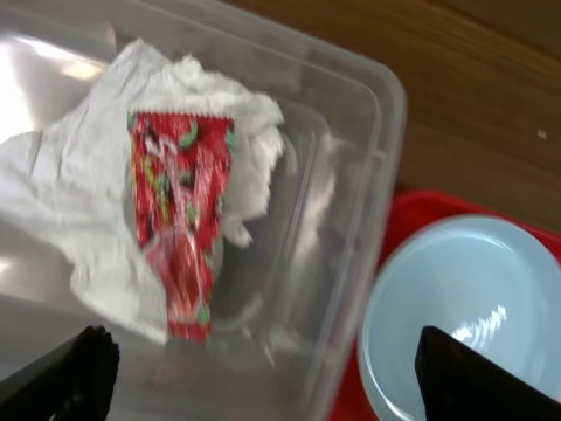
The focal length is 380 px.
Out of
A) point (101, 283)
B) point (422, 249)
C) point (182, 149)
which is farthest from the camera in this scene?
point (422, 249)

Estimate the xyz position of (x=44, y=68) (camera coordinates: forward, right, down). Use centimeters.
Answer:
(23.7, -15.2, -9.2)

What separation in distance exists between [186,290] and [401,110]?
0.202m

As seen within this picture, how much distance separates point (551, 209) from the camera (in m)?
0.321

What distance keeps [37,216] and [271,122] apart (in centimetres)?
15.0

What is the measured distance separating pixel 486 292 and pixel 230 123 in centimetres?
24.1

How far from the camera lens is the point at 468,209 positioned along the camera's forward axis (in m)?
0.289

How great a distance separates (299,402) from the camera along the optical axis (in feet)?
0.893

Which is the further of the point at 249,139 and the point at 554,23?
the point at 554,23

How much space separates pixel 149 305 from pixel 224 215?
7.3 cm

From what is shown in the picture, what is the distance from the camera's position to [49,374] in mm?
67

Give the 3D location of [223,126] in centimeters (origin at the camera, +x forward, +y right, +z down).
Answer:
(20.0, -3.0, -4.4)

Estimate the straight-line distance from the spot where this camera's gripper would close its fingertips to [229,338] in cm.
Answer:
17.9

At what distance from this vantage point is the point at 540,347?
12.22 inches

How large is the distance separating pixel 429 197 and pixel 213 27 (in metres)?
0.196

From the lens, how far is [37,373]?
0.067 m

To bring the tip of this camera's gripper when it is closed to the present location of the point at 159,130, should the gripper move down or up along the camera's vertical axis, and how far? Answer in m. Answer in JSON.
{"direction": "up", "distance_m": 0.076}

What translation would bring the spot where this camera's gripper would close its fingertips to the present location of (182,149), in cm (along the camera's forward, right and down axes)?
(10.5, -4.8, -6.7)

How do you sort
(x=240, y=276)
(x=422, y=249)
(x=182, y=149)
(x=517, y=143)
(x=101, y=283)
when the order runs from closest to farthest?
(x=182, y=149)
(x=101, y=283)
(x=240, y=276)
(x=422, y=249)
(x=517, y=143)

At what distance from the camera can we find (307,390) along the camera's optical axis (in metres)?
0.275

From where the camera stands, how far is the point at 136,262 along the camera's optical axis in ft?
0.738

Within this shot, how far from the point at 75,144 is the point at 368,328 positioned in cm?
21.9

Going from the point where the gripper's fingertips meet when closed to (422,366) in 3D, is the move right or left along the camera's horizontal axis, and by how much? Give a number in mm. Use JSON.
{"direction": "right", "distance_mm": 39}

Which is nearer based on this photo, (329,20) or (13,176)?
(13,176)

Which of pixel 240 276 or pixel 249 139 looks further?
pixel 240 276

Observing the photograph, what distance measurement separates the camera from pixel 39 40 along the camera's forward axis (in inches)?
9.32

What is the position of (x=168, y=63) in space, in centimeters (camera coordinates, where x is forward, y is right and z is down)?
(20.5, -6.1, -8.0)
